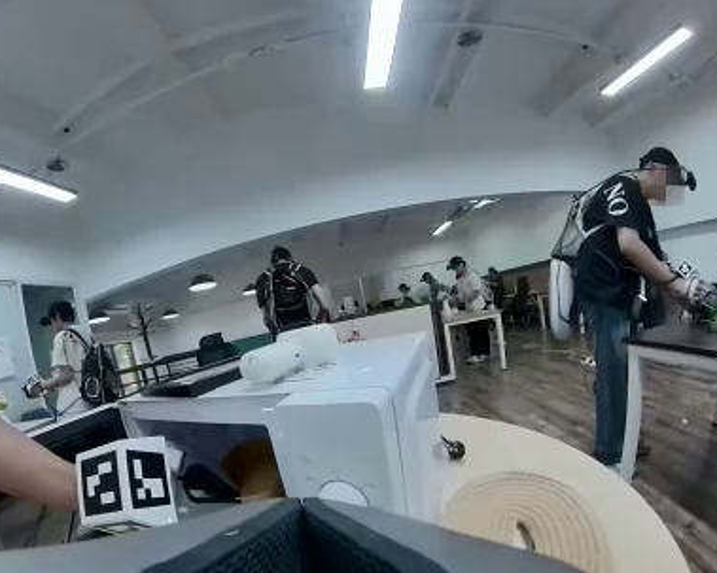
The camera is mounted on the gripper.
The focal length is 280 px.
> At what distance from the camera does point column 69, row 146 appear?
Looks like 2274 mm.
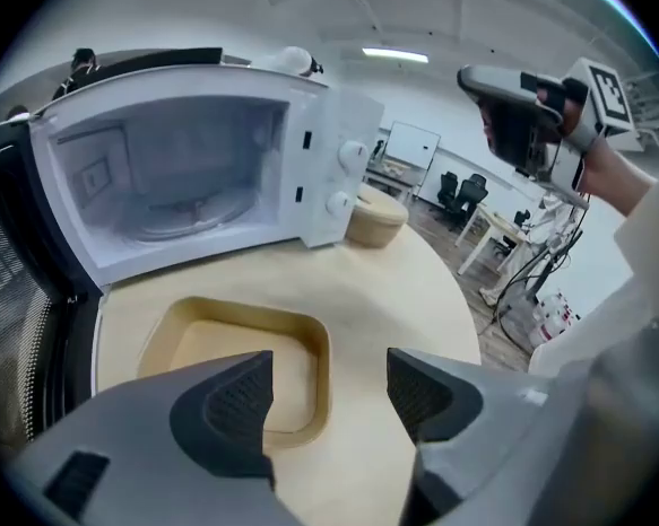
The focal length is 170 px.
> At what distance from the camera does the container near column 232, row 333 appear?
Looks like 185 mm.
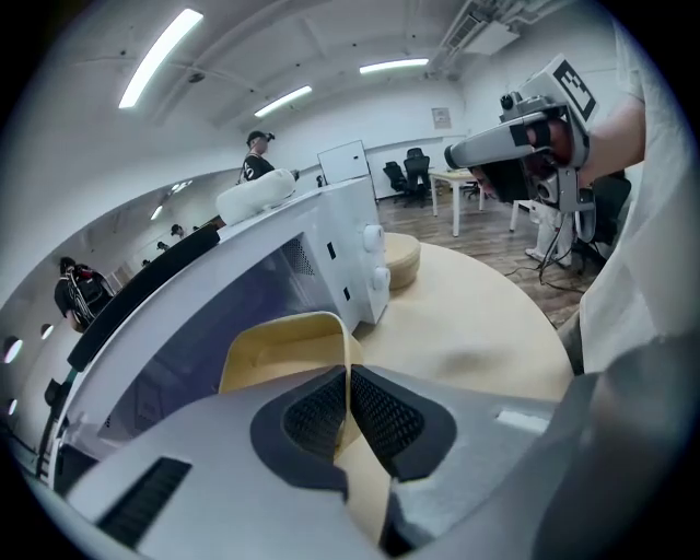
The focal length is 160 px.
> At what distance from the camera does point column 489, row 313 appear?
Looks like 269 mm.
